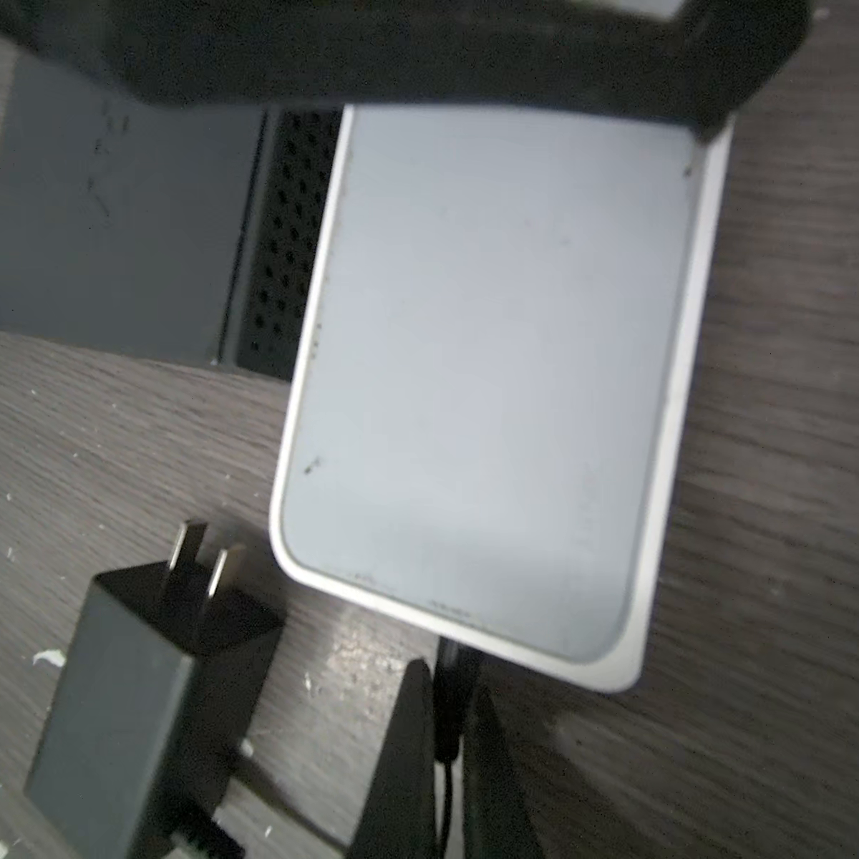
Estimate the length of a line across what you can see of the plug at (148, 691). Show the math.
True span ≈ 4.2 cm
Endpoints: (60, 677), (252, 709)
Span in pixels = √((252 - 60)² + (709 - 677)²) = 195 px
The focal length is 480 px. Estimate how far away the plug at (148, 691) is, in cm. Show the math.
Distance from the camera = focal length × true span / span in pixels = 480 × 4.2 / 195 = 10.3 cm
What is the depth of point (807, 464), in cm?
8.0
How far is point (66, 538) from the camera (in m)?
0.148
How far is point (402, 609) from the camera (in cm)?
8.1
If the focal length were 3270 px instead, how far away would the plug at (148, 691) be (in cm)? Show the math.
Distance from the camera = focal length × true span / span in pixels = 3270 × 4.2 / 195 = 70.4 cm
